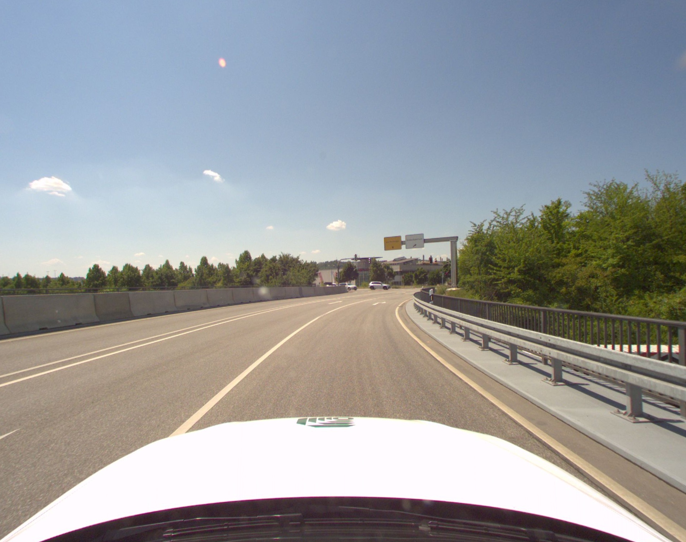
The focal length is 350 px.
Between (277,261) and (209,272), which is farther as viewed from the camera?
(209,272)

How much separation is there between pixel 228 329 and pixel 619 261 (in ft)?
104

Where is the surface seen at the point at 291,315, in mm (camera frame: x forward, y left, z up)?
(17945, 2727, -2292)

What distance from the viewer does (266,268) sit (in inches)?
2292

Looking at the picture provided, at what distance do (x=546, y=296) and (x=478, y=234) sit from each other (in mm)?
9476

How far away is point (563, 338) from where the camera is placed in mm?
5804

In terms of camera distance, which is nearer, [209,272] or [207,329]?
[207,329]

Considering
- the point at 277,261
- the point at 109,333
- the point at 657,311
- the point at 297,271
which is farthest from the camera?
the point at 277,261

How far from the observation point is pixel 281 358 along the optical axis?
292 inches

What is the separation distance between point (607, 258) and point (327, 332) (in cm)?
2975

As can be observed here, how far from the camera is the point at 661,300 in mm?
27504

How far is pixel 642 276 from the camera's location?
3007 centimetres

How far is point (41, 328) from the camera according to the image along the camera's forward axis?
34.6 feet

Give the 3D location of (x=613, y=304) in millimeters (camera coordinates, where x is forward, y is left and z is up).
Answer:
(29088, -21290, -2693)

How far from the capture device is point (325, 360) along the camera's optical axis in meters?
7.19

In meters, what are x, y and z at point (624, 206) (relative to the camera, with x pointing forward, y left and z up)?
(31.21, -23.48, 5.26)

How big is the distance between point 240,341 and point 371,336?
12.9 feet

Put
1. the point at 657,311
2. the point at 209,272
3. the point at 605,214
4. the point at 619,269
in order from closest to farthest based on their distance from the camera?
the point at 657,311 < the point at 619,269 < the point at 605,214 < the point at 209,272

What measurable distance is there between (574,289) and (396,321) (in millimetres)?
22306

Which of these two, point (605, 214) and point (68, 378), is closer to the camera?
point (68, 378)

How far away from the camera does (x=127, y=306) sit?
14.9 metres

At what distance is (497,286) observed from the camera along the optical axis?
1390 inches

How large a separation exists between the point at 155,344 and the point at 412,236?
151ft
